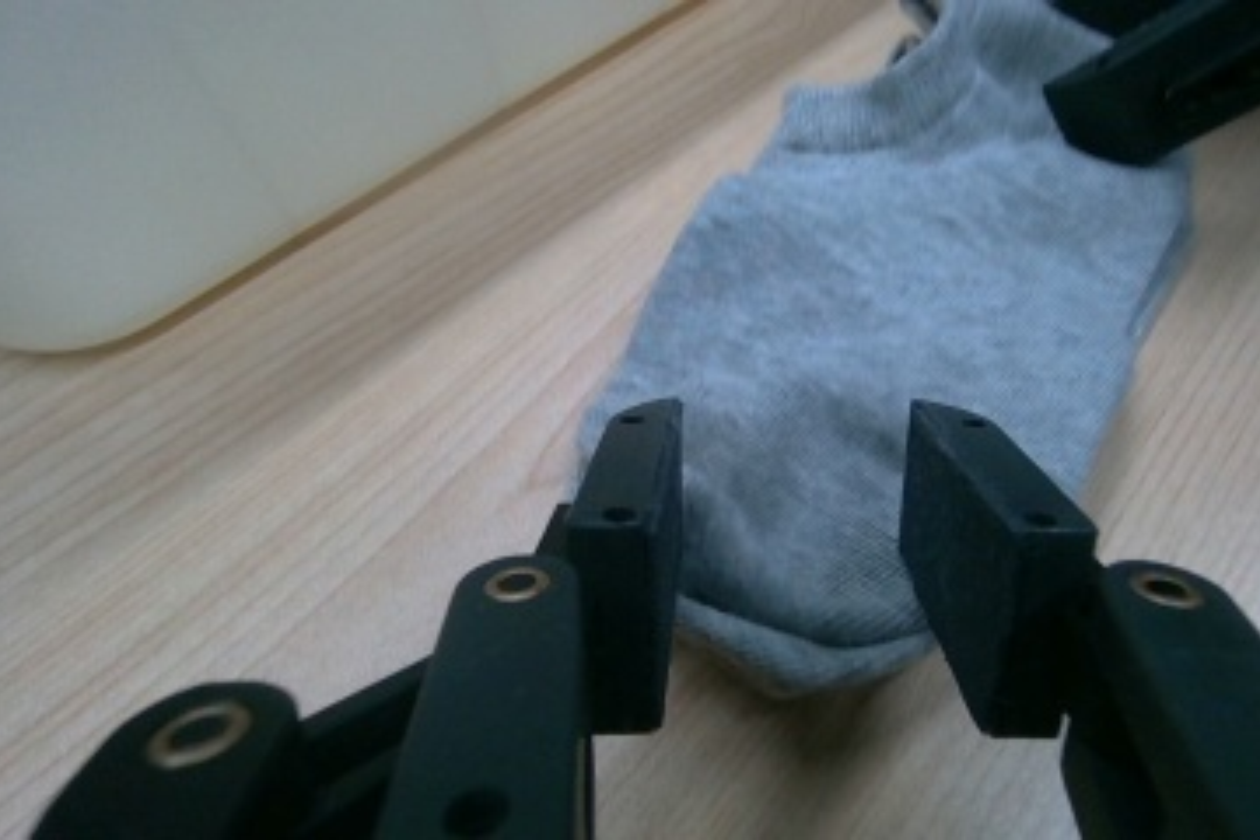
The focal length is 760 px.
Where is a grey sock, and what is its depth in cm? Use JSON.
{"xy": [929, 257], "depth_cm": 14.0}
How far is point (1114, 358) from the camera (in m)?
0.131
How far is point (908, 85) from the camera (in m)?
0.163
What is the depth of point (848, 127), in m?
0.164
